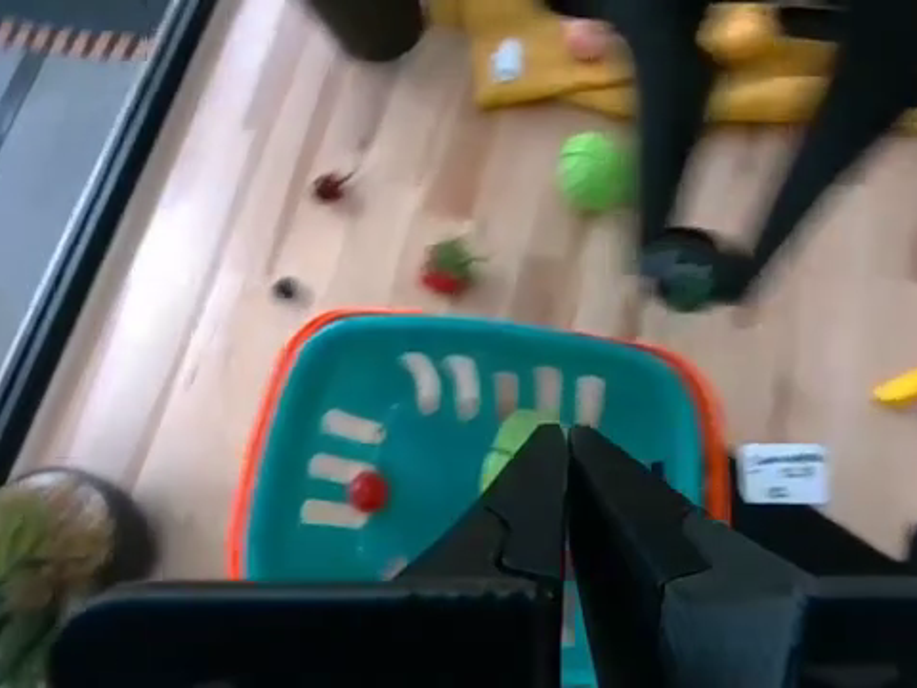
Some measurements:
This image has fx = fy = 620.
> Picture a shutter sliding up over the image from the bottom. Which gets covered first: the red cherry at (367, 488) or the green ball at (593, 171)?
the red cherry
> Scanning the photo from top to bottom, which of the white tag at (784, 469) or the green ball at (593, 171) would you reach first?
the green ball
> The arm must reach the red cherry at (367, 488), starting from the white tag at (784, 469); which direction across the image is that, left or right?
left
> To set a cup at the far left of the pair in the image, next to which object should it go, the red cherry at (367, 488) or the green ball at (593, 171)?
the red cherry
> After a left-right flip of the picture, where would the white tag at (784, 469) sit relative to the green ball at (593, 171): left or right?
left
